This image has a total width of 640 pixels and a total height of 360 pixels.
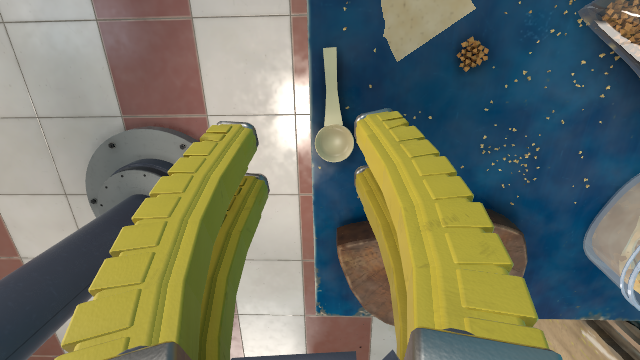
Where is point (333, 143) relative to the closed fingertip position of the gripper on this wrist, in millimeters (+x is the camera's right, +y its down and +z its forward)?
(17, -21, 100)

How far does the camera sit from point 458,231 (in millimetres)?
76

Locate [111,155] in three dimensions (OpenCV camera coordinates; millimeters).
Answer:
(-720, -85, 1012)

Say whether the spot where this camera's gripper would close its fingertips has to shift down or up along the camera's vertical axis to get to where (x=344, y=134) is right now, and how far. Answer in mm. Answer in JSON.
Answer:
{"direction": "up", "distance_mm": 28}

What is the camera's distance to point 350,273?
254mm

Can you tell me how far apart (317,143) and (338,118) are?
0.088ft

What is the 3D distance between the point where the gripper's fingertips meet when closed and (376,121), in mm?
39

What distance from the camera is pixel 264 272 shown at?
4.019 feet

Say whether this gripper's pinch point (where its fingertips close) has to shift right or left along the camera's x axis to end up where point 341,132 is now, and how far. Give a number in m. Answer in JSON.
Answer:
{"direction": "right", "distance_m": 0.023}

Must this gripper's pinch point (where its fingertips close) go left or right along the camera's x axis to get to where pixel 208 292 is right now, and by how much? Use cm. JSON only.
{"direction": "left", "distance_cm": 3.3}

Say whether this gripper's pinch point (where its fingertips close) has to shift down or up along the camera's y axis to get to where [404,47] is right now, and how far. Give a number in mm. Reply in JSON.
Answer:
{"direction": "up", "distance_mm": 89}

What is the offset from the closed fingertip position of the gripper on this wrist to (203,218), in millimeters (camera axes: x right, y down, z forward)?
(-30, 21, -57)

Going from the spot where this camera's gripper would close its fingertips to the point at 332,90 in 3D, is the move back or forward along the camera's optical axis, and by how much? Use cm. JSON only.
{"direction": "forward", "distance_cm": 7.8}

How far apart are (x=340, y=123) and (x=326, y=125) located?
0.011 meters

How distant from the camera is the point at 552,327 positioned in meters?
0.628

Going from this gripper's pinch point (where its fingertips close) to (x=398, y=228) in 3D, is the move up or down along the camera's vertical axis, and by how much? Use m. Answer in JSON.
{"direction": "down", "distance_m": 0.025}

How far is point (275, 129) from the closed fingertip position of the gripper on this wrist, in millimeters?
885

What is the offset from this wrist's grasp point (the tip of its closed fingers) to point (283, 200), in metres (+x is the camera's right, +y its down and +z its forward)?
(-0.131, 0.087, 0.954)

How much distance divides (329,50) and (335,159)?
0.084 meters

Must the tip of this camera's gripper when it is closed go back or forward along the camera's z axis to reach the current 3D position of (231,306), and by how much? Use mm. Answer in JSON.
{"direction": "back", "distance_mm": 41}
